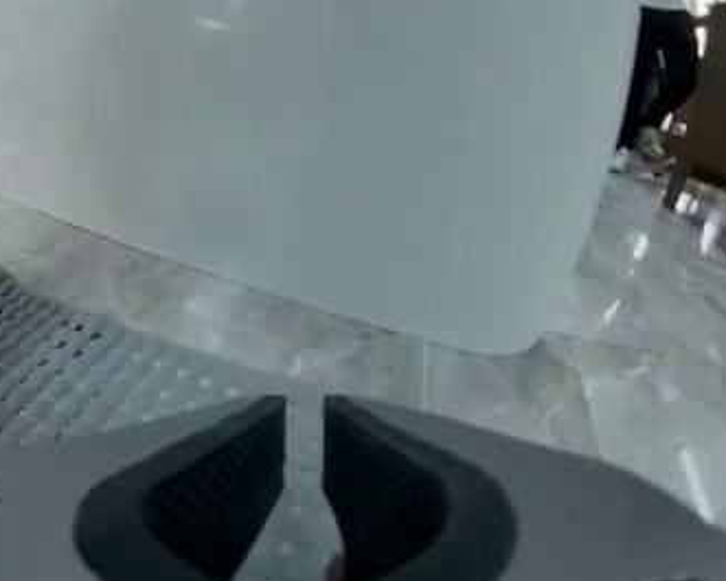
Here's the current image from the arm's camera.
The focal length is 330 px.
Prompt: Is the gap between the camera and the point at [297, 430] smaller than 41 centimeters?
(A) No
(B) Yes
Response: B

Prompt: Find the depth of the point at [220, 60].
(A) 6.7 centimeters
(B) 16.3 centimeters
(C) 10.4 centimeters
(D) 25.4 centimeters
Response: D

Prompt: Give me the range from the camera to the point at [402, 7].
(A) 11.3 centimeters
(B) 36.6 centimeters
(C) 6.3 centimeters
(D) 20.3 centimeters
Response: D

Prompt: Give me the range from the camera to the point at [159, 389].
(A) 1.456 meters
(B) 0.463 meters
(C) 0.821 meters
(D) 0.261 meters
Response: D

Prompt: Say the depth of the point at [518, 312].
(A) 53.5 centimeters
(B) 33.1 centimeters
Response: B

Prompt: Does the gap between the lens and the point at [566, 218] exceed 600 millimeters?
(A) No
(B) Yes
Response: A

